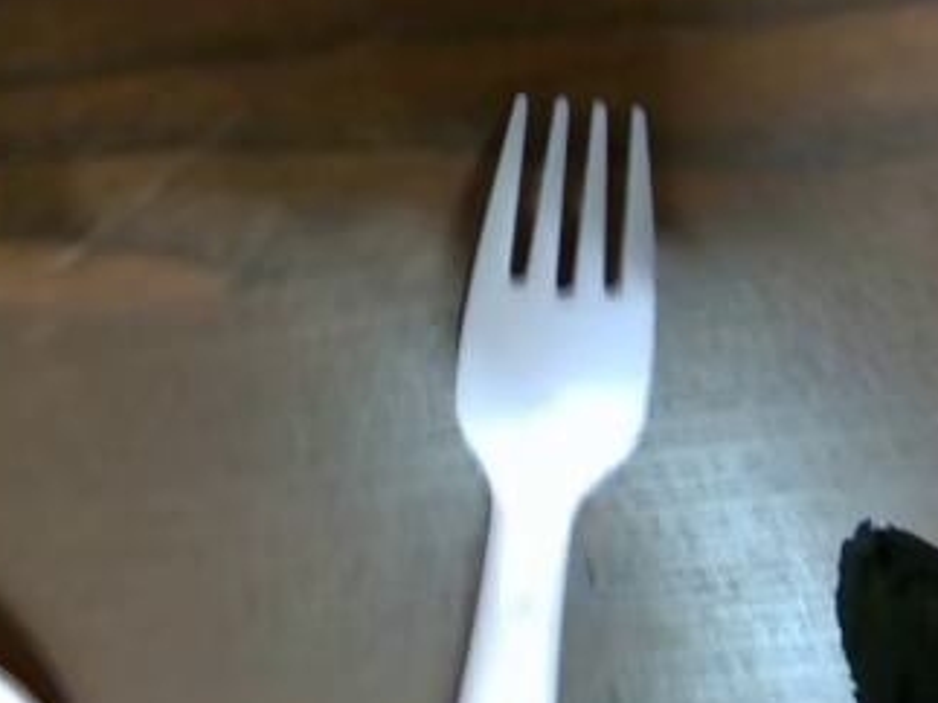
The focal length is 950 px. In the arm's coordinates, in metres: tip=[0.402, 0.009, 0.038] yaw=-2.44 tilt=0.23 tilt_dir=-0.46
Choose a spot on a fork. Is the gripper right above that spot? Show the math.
Fork: at (550, 341)
Going straight down, the gripper lands at: (410, 399)
Offset right in the image ≈ 0.019 m
Offset up in the image ≈ 0.014 m
Image right, in the arm's axes = (cos(yaw), sin(yaw)) = (cos(-2.44), sin(-2.44)) = (-0.764, -0.645)
Image up, in the arm's axes = (-sin(yaw), cos(yaw)) = (0.645, -0.764)
Move = offset right × image right + offset up × image up = 0.019 × (-0.764, -0.645) + 0.014 × (0.645, -0.764) = (-0.005, -0.023) m
Target = tip + move = (0.402, 0.009) + (-0.005, -0.023) = (0.397, -0.014) m
Length of the move = √((-0.005)² + (-0.023)²) = 0.024 m
Lined up (within 0.02 m)? 0.024 ≥ 0.02, so no
